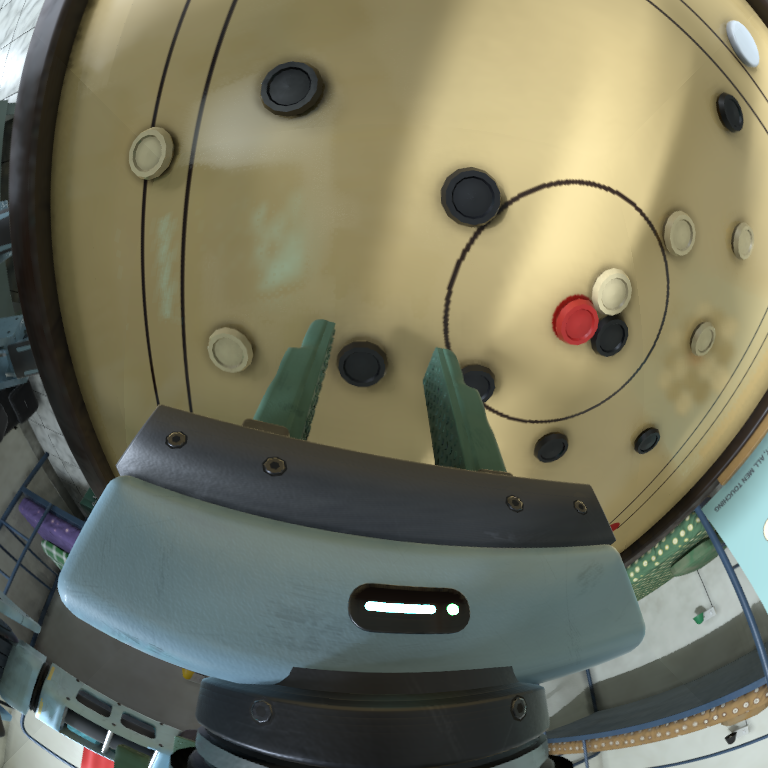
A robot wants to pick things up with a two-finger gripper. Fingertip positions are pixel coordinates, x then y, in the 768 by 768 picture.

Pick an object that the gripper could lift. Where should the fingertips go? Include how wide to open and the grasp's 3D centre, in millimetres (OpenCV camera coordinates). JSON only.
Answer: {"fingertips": [[685, 363], [714, 310]], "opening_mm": 52, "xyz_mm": [258, -38, 180]}

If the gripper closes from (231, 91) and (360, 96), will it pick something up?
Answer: Yes

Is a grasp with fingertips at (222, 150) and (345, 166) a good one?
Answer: No

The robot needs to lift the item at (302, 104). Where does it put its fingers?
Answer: [[254, 127], [336, 56]]

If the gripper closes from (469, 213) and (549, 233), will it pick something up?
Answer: No

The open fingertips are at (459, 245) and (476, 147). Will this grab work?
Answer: Yes

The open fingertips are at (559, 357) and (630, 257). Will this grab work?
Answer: Yes

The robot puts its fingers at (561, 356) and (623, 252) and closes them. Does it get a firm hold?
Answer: Yes

